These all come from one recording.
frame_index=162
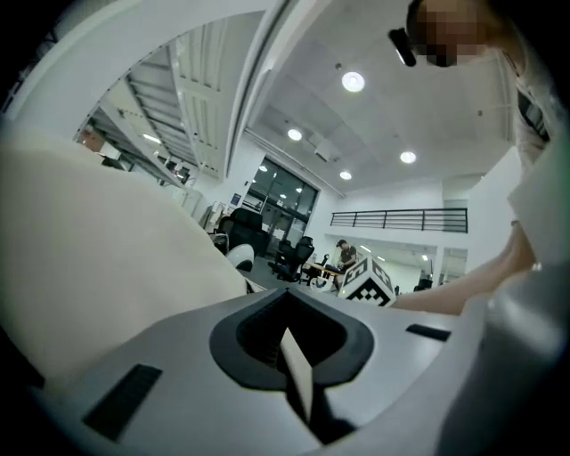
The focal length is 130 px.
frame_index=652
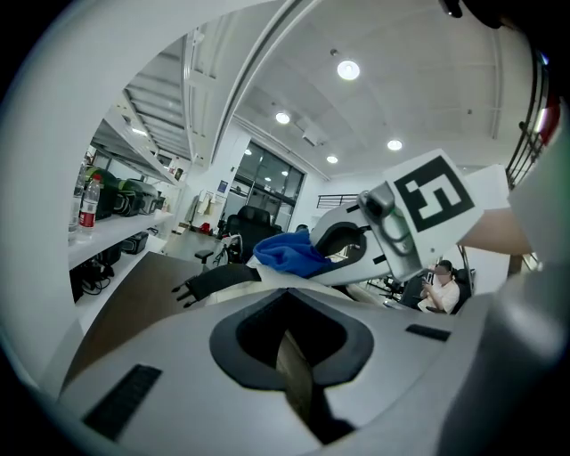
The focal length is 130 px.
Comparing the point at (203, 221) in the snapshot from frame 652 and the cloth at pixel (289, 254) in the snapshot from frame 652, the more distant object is the point at (203, 221) in the snapshot from frame 652.
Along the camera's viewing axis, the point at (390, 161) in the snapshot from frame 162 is 14.5 ft out.
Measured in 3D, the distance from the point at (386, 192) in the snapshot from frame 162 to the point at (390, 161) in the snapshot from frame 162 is 4.5 ft.
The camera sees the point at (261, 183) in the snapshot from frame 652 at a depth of 19.3 ft.
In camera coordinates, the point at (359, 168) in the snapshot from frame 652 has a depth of 20.6 ft.
